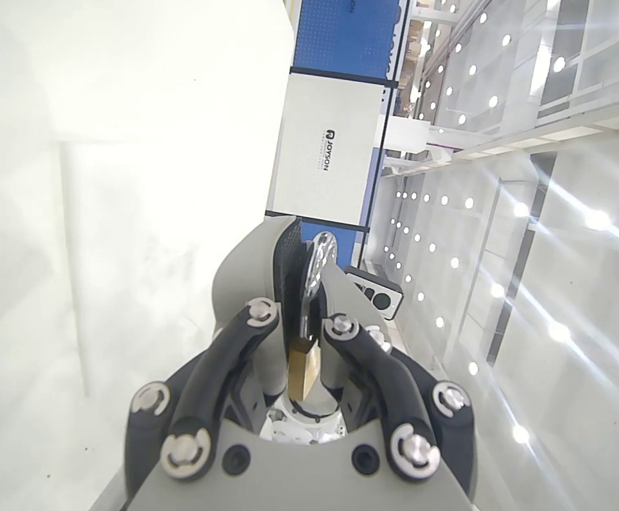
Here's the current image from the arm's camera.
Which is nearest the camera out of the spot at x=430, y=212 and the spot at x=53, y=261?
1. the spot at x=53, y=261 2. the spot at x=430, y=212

1

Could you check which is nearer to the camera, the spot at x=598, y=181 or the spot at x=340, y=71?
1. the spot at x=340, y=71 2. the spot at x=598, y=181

1

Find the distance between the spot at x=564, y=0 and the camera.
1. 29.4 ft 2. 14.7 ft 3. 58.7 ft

2

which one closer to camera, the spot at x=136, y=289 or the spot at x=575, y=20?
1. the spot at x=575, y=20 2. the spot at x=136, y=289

2

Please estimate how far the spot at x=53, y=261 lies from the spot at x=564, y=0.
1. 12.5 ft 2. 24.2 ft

2

